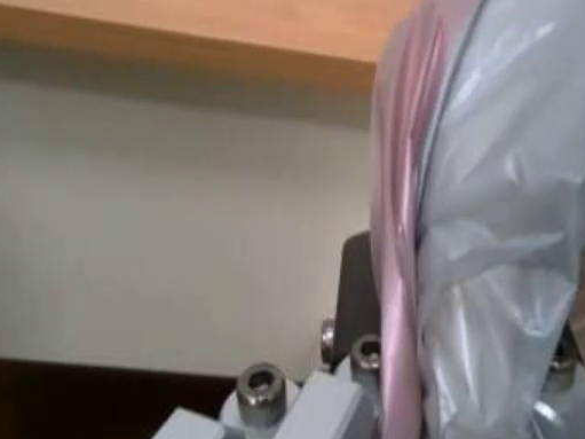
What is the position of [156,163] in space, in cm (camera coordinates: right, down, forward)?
(-7.0, -2.2, 31.0)

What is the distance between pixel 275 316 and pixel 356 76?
0.128m

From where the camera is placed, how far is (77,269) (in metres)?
0.342

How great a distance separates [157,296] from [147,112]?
0.291ft

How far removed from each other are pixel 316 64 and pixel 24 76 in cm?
14.5

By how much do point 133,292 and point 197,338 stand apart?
43mm

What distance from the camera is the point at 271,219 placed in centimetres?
31.7

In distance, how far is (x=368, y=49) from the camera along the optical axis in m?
0.284

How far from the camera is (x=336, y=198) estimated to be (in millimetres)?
308

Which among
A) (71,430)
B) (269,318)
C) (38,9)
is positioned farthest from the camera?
(71,430)

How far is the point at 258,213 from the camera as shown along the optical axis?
1.037ft

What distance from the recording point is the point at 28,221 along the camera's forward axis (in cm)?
33.2

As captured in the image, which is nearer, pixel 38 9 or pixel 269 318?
pixel 38 9

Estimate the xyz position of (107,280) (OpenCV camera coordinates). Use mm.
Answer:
(-105, 26, 344)

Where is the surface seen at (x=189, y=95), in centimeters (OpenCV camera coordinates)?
(-5.0, -4.7, 29.1)

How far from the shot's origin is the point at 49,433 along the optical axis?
24.09 inches

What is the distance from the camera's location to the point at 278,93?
0.284 metres

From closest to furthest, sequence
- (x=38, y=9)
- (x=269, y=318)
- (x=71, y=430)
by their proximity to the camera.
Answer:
(x=38, y=9) < (x=269, y=318) < (x=71, y=430)

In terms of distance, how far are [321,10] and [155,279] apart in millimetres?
154

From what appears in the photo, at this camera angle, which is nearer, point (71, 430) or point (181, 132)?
point (181, 132)

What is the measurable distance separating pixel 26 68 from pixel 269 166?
0.123 meters

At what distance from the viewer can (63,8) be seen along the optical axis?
0.915ft
